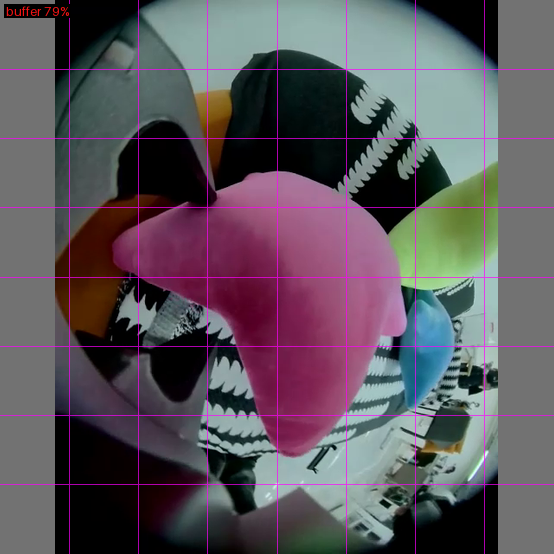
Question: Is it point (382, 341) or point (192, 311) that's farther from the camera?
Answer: Point (382, 341).

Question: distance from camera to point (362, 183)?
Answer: 208 millimetres.

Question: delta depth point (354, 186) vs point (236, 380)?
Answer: 87 millimetres.

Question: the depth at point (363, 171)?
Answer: 190 millimetres.

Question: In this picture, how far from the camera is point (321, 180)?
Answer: 221 millimetres.

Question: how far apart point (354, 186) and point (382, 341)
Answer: 348 millimetres.

